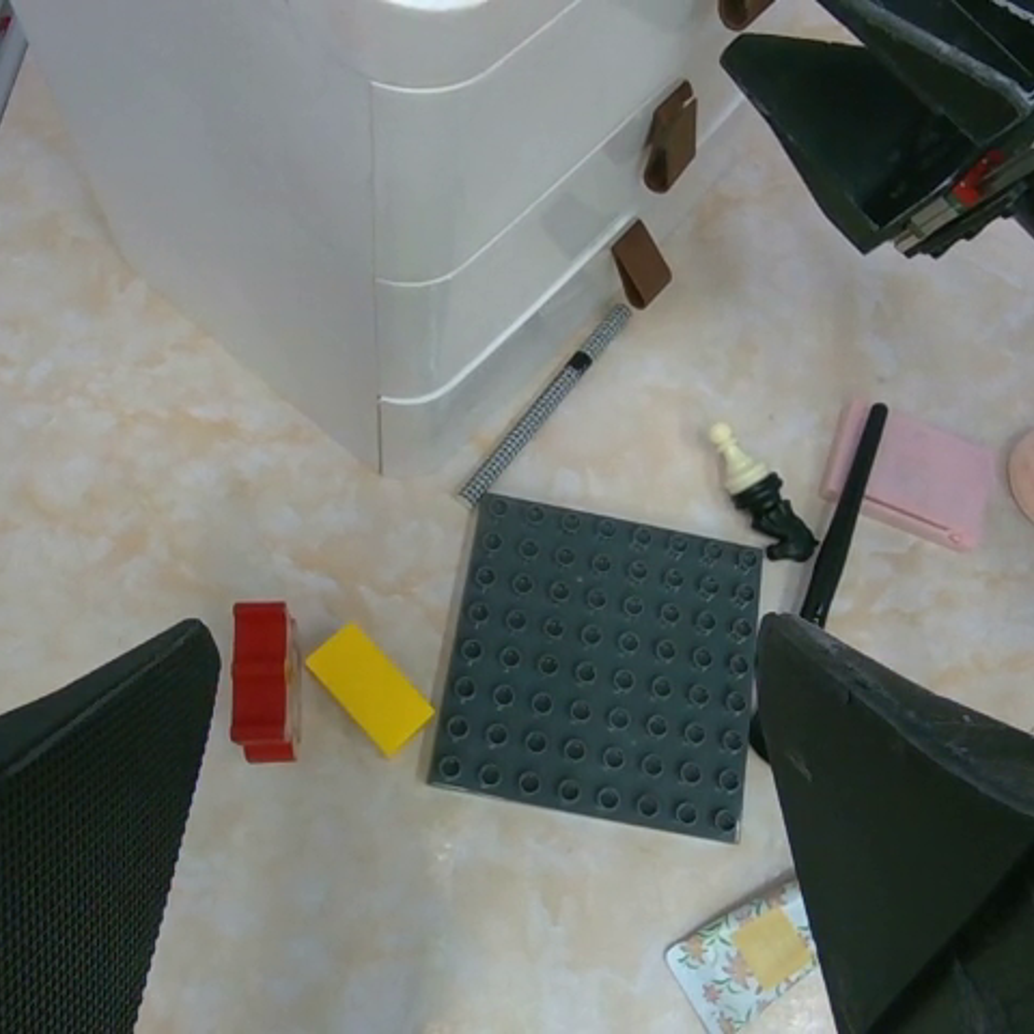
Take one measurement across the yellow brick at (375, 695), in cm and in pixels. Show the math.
Actual size ≈ 5.0 cm
Edge pixels: (326, 642), (413, 735)
Apparent size = √((413 − 326)² + (735 − 642)²) = 127 px
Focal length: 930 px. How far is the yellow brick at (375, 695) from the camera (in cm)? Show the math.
Distance = focal length × actual size / apparent size = 930 × 5.0 / 127 = 36.6 cm
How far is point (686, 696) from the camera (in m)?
0.39
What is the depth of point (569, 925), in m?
0.36
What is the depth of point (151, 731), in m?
0.12
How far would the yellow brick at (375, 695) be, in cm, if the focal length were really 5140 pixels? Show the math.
Distance = focal length × actual size / apparent size = 5140 × 5.0 / 127 = 202.4 cm
